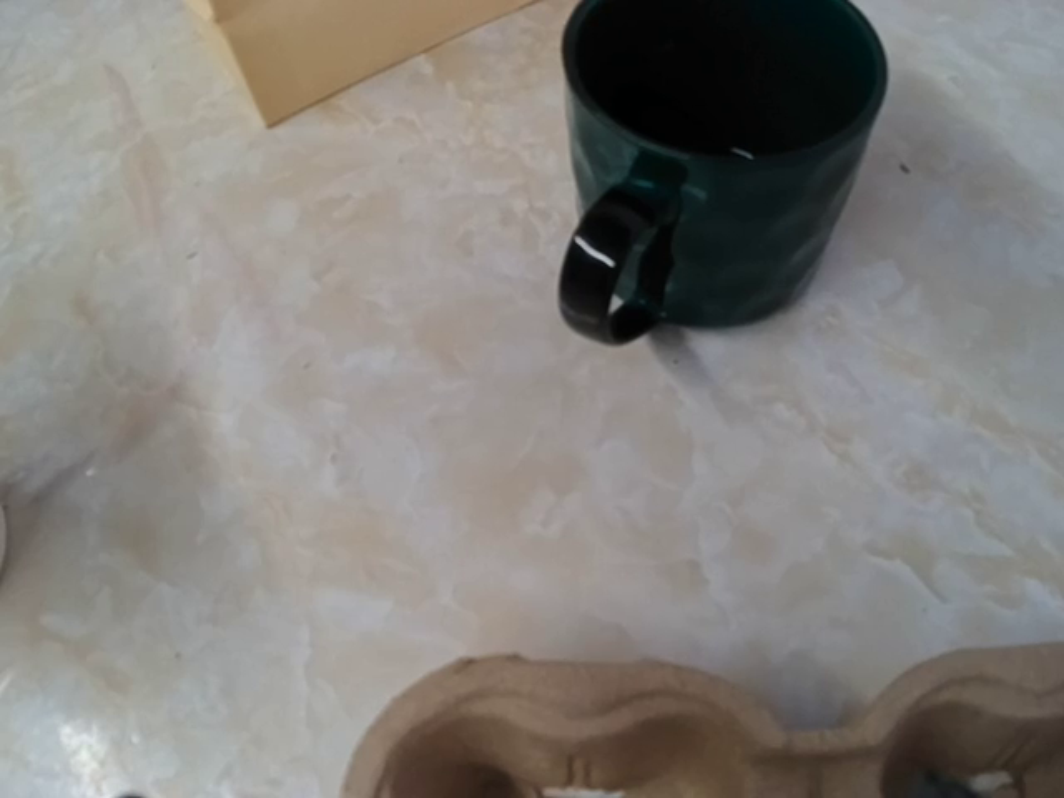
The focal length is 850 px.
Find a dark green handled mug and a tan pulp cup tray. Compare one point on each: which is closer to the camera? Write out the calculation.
Dark green handled mug: at (722, 115), depth ≈ 28.0 cm
Tan pulp cup tray: at (507, 727), depth ≈ 18.5 cm
Depths: 18.5 < 28.0
Closer to the camera: tan pulp cup tray
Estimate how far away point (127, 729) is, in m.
0.23
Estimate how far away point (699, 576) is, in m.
0.24
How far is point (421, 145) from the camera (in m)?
0.32
